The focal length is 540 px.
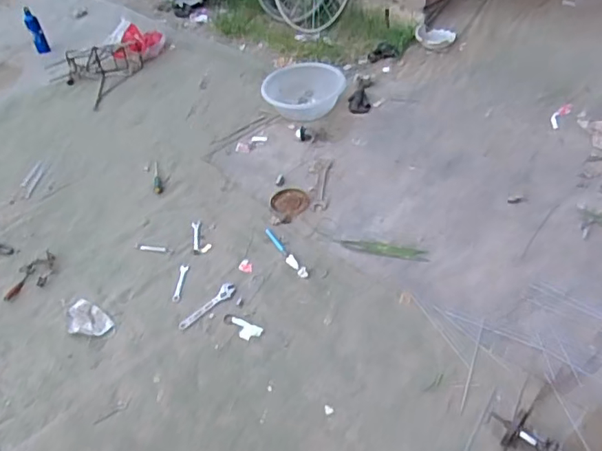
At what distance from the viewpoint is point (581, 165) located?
1.75 meters

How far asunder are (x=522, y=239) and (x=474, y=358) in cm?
47.5

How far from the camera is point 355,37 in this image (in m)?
2.69

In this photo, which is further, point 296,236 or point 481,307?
point 296,236

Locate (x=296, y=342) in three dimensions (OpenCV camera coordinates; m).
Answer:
(-0.013, 0.308, 1.413)

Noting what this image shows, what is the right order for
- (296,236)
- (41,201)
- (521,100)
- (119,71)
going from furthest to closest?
1. (119,71)
2. (521,100)
3. (41,201)
4. (296,236)

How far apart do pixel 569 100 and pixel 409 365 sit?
1.34 metres

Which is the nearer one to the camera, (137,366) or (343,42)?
(137,366)

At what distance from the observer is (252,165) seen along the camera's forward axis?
2009 millimetres

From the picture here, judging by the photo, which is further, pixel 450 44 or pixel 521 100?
pixel 450 44

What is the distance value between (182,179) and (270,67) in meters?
1.05

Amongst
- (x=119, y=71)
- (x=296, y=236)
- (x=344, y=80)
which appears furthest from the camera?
(x=119, y=71)

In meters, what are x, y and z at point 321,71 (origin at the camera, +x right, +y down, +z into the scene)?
(0.090, -0.677, 2.348)

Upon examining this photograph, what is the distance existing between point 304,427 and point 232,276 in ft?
1.74

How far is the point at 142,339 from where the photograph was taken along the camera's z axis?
57.61 inches

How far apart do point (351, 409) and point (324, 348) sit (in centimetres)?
18.8

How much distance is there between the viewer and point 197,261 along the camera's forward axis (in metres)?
1.64

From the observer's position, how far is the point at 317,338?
142.4cm

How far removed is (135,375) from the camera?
136.3 cm

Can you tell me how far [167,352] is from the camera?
141.7cm

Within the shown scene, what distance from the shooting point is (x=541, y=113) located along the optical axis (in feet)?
6.69

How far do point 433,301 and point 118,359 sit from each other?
0.86 metres

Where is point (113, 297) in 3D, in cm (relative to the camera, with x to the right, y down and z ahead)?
(-55.6, 21.3, 158.4)
